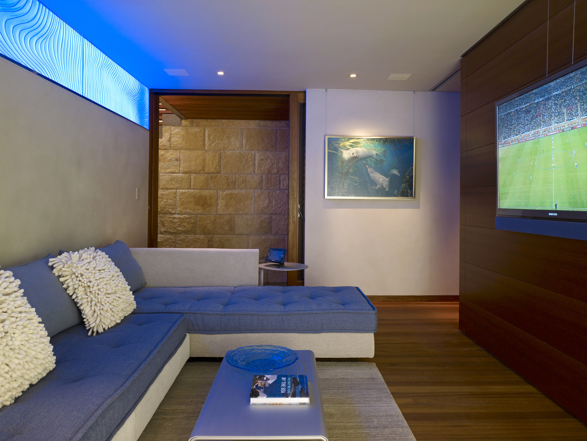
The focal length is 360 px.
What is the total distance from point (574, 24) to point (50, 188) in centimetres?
346

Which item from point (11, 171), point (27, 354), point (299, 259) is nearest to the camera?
point (27, 354)

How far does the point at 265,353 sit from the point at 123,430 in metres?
0.70

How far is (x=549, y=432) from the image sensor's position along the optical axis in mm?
1858

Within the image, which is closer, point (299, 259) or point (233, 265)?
point (233, 265)

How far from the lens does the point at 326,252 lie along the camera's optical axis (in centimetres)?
454

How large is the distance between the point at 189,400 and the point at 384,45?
3161 mm

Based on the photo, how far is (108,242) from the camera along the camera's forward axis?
11.4 ft

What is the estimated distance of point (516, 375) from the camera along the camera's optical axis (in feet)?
8.26

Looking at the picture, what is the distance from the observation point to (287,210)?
230 inches

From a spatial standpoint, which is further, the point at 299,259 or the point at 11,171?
the point at 299,259

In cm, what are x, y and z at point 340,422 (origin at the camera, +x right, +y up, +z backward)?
(24, -106, -190)

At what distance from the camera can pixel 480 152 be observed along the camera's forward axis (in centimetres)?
303

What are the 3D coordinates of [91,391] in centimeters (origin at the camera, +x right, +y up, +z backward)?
(-76, -64, -136)

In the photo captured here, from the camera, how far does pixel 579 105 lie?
6.05 ft

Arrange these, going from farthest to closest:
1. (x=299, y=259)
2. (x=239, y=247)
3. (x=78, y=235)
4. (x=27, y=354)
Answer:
(x=239, y=247), (x=299, y=259), (x=78, y=235), (x=27, y=354)

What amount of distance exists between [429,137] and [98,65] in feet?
12.2

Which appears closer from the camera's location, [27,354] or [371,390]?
[27,354]

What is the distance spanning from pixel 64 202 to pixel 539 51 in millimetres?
3485

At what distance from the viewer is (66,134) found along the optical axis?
2.75 metres

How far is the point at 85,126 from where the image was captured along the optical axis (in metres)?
2.99

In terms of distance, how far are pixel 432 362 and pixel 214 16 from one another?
3082 millimetres

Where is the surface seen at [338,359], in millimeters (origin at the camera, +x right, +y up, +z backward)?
(339, -1046, -2734)
